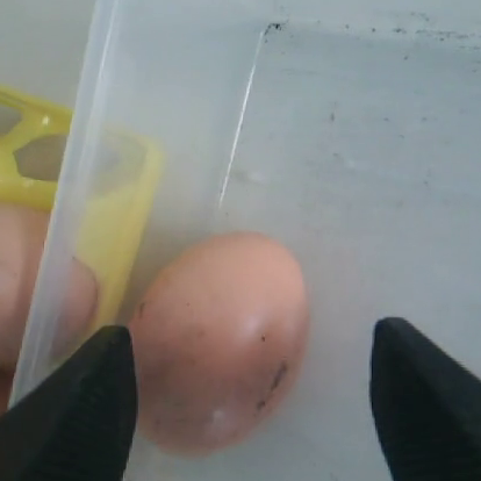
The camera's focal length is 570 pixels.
Horizontally in the image, which side of the yellow tray seen at column 9, row 164 is the gripper on?
a) left b) right
Answer: b
Picture the gripper moving 11 centimetres forward the way it points: would its fingertips end up short of the yellow tray seen at column 9, row 164?
a) No b) Yes
Answer: a
As the image shows it, is the brown egg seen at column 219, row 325 left or right of the yellow tray seen at column 9, row 164?
a) left b) right
Answer: b
On screen, must the yellow tray seen at column 9, row 164 move down or up to reach the brown egg?
a) down b) up
Answer: a
